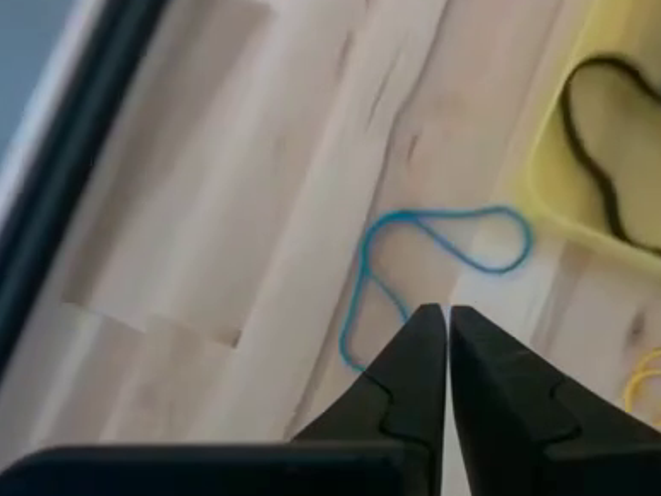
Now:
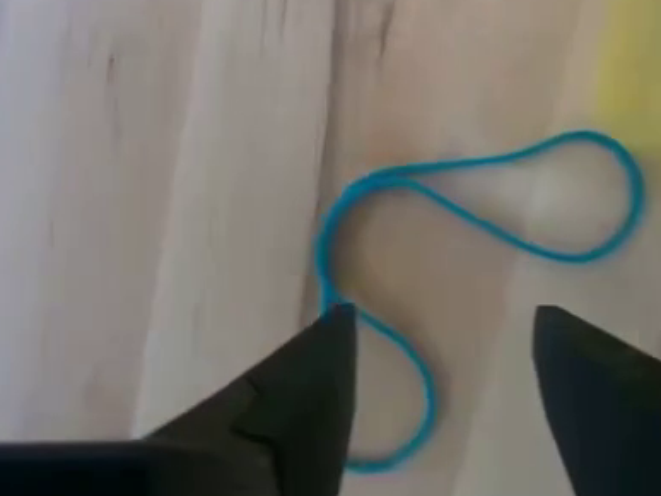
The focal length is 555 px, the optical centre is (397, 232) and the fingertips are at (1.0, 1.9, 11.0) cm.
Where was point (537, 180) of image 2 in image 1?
[477, 229]
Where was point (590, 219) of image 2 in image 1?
[502, 253]
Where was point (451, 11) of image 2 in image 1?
[446, 142]
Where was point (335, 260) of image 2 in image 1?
[370, 254]
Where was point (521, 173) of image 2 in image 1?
[469, 224]
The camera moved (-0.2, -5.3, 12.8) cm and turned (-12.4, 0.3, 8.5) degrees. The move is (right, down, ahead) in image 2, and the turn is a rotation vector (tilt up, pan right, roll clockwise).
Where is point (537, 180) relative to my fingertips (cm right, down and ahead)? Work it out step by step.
Same point in image 1: (477, 229)
Lens distortion: small
Without the rotation = (477, 229) rotated by (12.4, -0.3, -8.5) degrees = (466, 95)
Disparity in y = 95 - 180 = -85 px
Pixels from centre = 95 - 232 = -137 px
Depth = (focal length * move down - pixels from centre * move ahead) / disparity = (555 * (-5.3) - (-137) * 12.8) / (-85) = (-2941.5 - (-1753.6)) / (-85) = -1187.9 / (-85) = 14.0 cm
Right of the camera = (x - centre x) * depth / focal length = (537 - 397) * 14.0 / 555 = 3.5 cm
Down from the camera = (y - centre y) * depth / focal length = (180 - 232) * 14.0 / 555 = -1.3 cm
Offset = (right, down, depth) - fingertips = (3.5, -1.3, 14.0) - (1.0, 1.9, 11.0) = (2.5, -3.2, 3.0) cm
Is that point where the fingertips would close? no
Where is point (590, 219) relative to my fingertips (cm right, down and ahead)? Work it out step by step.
Same point in image 1: (502, 253)
Lens distortion: small
Without the rotation = (502, 253) rotated by (12.4, -0.3, -8.5) degrees = (494, 116)
Disparity in y = 116 - 219 = -103 px
Pixels from centre = 116 - 232 = -116 px
Depth = (focal length * move down - pixels from centre * move ahead) / disparity = (555 * (-5.3) - (-116) * 12.8) / (-103) = (-2941.5 - (-1484.8)) / (-103) = -1456.7 / (-103) = 14.1 cm
Right of the camera = (x - centre x) * depth / focal length = (590 - 397) * 14.1 / 555 = 4.9 cm
Down from the camera = (y - centre y) * depth / focal length = (219 - 232) * 14.1 / 555 = -0.3 cm
Offset = (right, down, depth) - fingertips = (4.9, -0.3, 14.1) - (1.0, 1.9, 11.0) = (3.9, -2.2, 3.1) cm
Is that point where the fingertips would close? no
